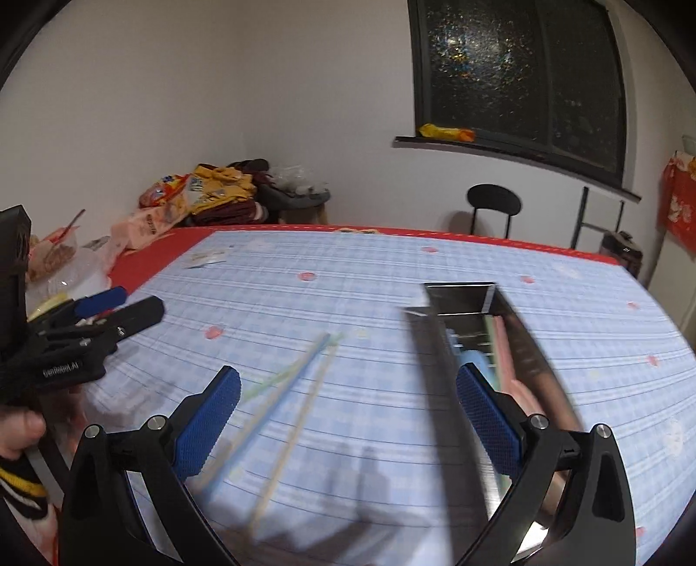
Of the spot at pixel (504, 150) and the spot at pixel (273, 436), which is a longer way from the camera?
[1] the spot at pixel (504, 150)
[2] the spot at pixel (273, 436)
[1]
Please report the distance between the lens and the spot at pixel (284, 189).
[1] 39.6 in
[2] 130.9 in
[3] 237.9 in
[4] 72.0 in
[1]
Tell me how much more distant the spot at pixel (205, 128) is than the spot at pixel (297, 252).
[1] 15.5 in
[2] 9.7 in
[1]
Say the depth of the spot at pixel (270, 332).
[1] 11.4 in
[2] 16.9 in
[1]
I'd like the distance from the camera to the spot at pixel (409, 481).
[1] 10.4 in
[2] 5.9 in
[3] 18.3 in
[2]
